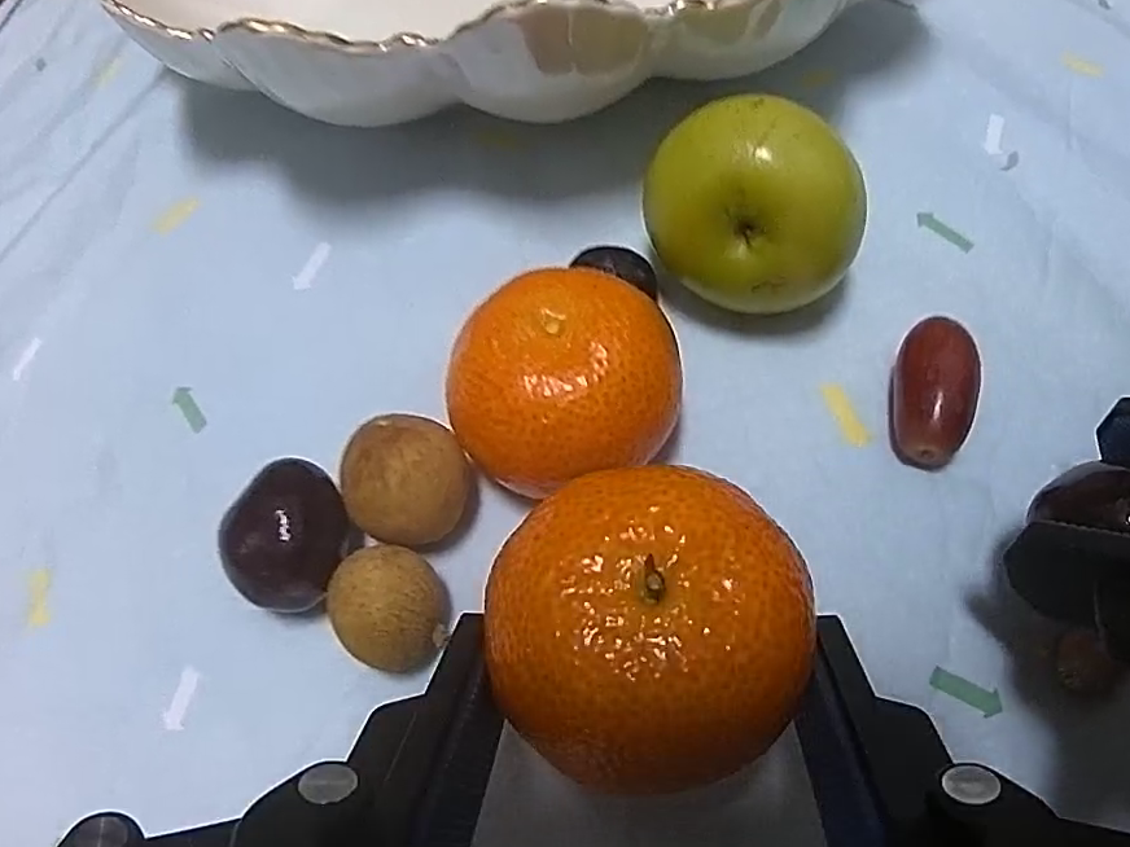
> In the camera image, which way does the gripper travel when it goes straight from the green apple over to the red date: right or left?
Right.
> As a diptych made by cutting this image in two, which panel omits the green apple, left or right?
Left.
